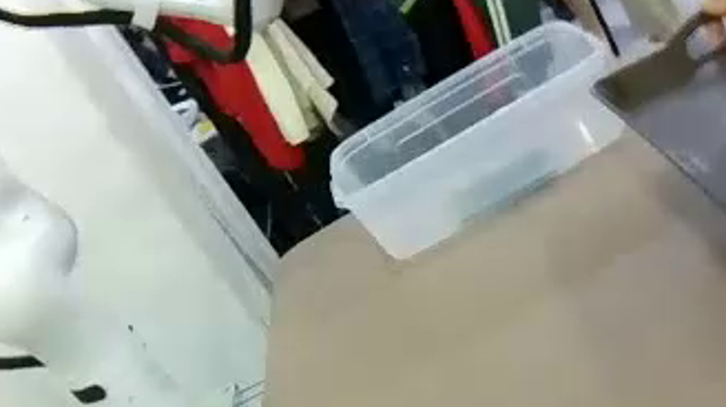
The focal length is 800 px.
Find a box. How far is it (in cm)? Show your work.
Location: (516, 120)
Opposite edges: (353, 213), (604, 69)
Size in the image = sqrt((604 - 353)^2 + (213 - 69)^2) = 289 px
Real size: about 29.8 cm
Distance from the camera = focal length * real size / size in the image = 800 * 29.8 / 289 = 82.5 cm
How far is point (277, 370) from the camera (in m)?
0.83
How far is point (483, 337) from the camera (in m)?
0.67
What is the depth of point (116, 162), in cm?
197.3
